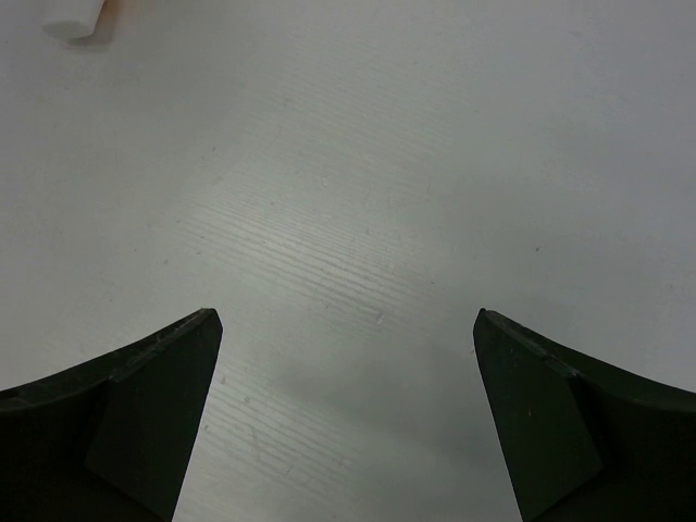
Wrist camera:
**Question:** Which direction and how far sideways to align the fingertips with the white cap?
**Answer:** 0.177 m to the left

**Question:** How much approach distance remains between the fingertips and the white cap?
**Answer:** 0.209 m

